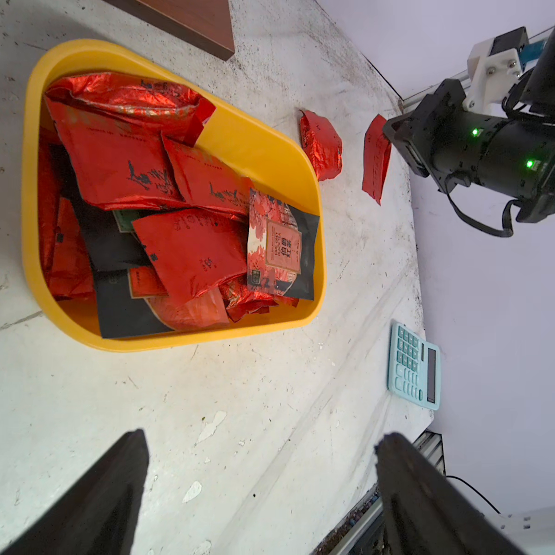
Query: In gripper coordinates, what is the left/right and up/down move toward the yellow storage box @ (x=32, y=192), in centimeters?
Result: The gripper should go 10.6 centimeters left and 5.5 centimeters up.
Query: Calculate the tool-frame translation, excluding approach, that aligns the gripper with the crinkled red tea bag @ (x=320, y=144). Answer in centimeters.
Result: It's 7.2 centimeters right and 4.4 centimeters up.
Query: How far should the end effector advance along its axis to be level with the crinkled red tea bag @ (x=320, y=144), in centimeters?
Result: It's 37.7 centimeters.
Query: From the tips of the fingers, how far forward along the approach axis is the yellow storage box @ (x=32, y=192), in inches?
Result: About 3.2 inches along the axis.
